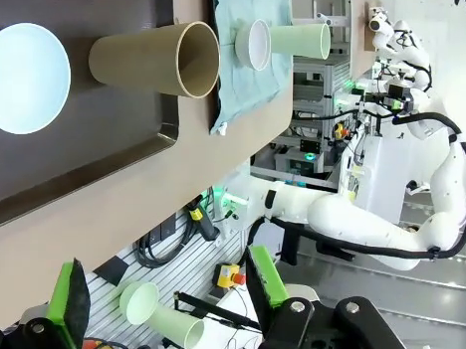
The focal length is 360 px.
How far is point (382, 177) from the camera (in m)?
2.400
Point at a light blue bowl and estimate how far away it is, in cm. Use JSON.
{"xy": [22, 67], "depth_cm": 34.4}
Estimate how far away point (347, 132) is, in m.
2.511
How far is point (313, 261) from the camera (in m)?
4.039
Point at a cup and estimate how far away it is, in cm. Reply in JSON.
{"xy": [172, 60], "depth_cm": 36.8}
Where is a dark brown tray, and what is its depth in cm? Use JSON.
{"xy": [0, 174], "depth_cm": 38.2}
